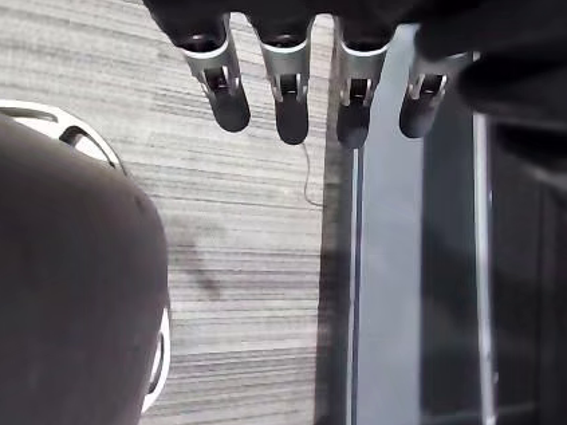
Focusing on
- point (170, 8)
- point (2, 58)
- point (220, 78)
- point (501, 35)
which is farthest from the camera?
point (2, 58)

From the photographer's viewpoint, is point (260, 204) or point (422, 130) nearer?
point (422, 130)

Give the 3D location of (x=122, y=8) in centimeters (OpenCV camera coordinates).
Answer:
(-20.8, -26.9, 59.5)

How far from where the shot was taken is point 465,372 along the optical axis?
22.47 inches

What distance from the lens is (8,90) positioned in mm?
559

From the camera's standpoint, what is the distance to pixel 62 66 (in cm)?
57.4

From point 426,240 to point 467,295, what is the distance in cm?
10.9

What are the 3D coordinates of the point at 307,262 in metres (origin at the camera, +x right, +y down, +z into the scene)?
(0.041, 0.079, 0.650)

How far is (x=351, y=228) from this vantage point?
55.9 centimetres

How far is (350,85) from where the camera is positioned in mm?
144

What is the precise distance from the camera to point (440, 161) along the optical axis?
1.896 ft

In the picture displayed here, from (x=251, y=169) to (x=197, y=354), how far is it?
0.280m

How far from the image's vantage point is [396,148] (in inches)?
22.06

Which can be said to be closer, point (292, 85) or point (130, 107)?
point (292, 85)

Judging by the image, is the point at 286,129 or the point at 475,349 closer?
the point at 286,129

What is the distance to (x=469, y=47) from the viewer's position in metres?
0.067

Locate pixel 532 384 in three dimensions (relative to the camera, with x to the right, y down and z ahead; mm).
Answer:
(402, 277, 601)

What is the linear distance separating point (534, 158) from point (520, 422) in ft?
2.318

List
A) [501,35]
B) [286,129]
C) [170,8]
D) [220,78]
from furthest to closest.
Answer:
1. [286,129]
2. [220,78]
3. [170,8]
4. [501,35]

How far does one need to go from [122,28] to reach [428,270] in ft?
1.743

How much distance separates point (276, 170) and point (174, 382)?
1.111 ft

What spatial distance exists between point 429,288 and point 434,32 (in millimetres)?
548

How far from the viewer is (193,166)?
61.0cm
